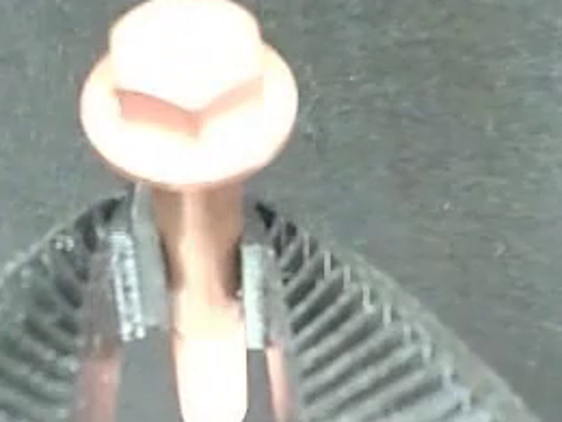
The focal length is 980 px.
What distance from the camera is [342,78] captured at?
221mm

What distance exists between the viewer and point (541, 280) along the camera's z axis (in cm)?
25.0

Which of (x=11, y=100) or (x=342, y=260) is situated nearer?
(x=342, y=260)

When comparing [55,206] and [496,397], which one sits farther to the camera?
[55,206]

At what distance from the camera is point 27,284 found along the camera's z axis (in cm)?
11.1

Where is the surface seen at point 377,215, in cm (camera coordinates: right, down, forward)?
(2.3, 0.1, 23.9)

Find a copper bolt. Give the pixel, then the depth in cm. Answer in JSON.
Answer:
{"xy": [189, 104], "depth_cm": 9.7}

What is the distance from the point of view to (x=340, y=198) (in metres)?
0.236

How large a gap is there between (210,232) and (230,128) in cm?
2.5

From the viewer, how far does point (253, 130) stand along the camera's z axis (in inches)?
4.08

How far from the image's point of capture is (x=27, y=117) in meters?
0.223

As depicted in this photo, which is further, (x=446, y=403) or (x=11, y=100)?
(x=11, y=100)

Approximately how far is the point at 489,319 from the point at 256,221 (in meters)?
0.140

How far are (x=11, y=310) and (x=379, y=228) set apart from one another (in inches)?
5.70

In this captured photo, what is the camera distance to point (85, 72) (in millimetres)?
218

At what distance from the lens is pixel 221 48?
0.324 ft

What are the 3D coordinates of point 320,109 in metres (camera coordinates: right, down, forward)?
(0.009, -0.023, 0.224)

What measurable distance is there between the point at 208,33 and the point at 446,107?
0.134 meters
